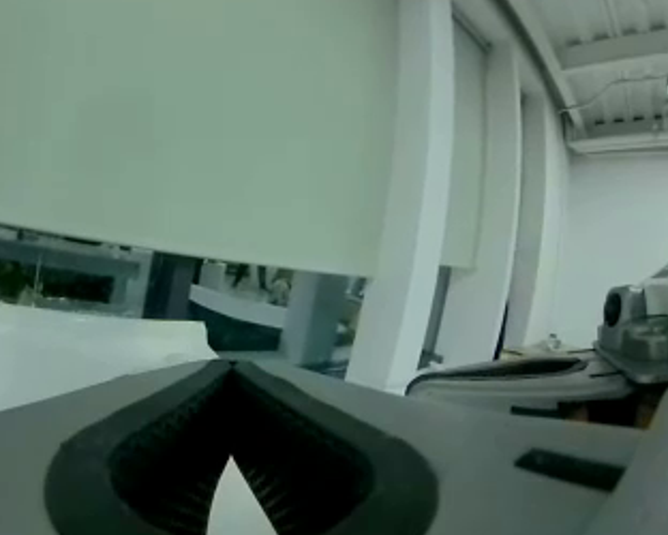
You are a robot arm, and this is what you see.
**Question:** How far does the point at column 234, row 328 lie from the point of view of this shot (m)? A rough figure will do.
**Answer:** 1.60 metres.

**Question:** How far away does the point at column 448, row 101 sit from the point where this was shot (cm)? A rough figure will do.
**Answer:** 133 centimetres.

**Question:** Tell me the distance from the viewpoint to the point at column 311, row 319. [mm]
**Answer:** 1578 millimetres.

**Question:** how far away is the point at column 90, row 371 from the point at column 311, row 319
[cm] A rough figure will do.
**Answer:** 120 centimetres.

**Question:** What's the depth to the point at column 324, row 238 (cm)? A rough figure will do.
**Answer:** 111 centimetres.

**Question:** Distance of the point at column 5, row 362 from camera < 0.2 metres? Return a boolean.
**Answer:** False

